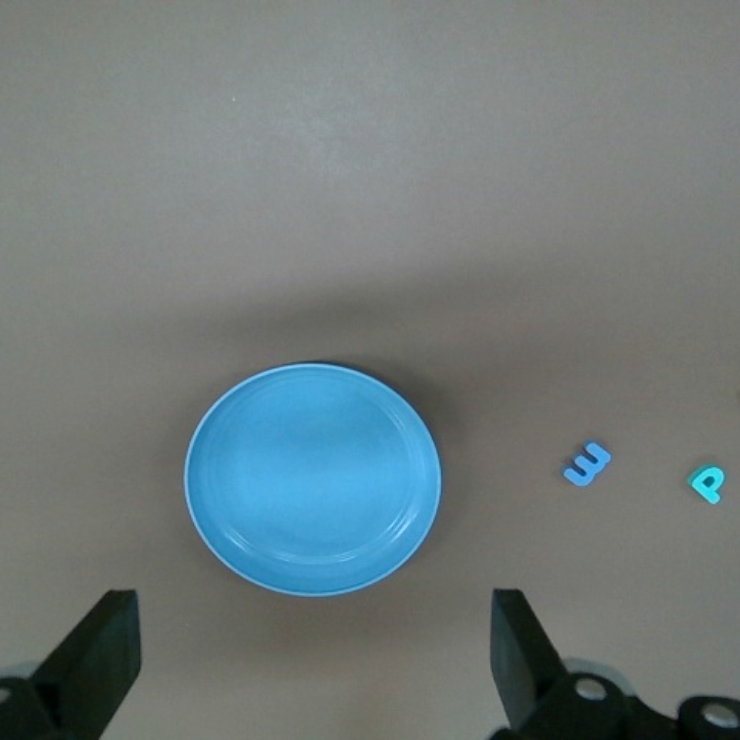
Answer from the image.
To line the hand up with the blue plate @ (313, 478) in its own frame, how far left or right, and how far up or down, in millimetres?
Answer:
left: 23 mm, down: 47 mm
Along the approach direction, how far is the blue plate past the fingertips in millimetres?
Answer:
313 mm
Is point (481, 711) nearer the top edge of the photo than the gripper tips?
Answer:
no
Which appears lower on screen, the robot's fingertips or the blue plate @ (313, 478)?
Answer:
the robot's fingertips
